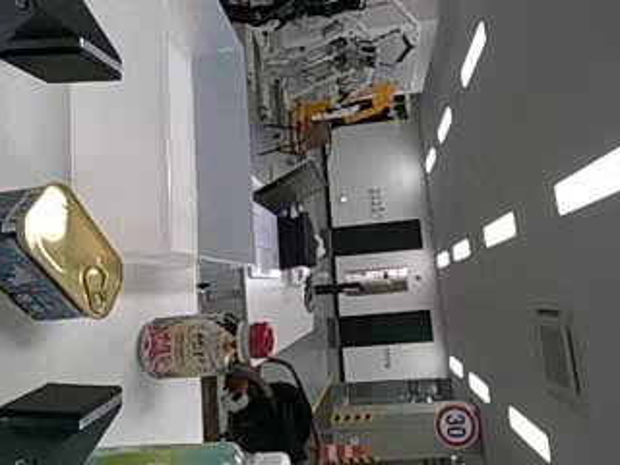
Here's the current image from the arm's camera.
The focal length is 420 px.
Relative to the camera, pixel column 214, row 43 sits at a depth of 63 cm.
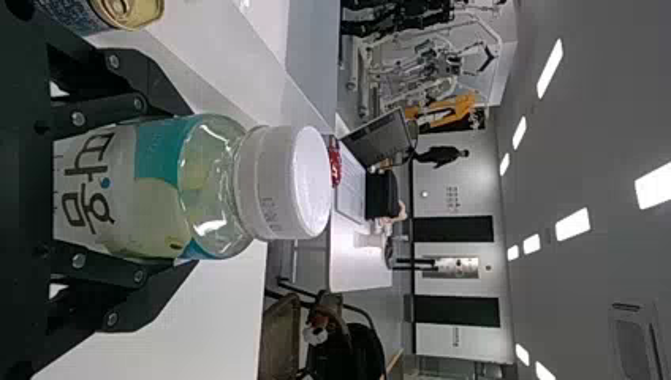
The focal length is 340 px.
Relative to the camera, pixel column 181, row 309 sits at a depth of 31 cm.
